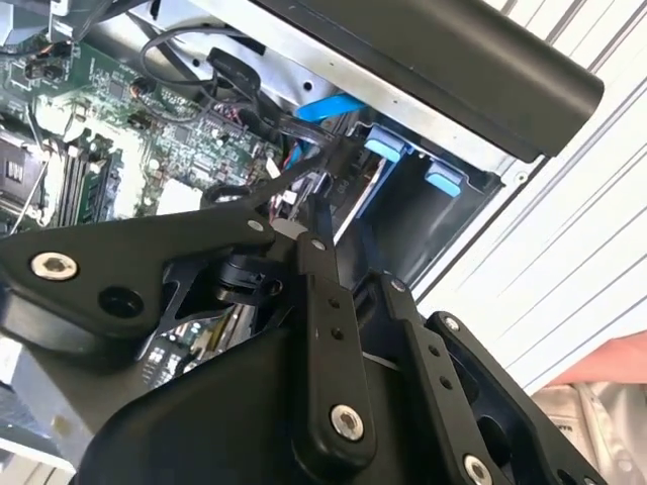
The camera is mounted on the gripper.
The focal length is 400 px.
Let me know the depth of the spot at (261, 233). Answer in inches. 4.3
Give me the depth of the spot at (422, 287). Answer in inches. 8.2
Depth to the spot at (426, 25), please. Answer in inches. 5.5
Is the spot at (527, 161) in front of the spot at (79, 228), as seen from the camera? no
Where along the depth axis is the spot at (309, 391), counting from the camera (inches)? 2.6
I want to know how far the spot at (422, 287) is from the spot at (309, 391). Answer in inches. 5.9
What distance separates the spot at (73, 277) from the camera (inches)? 2.7
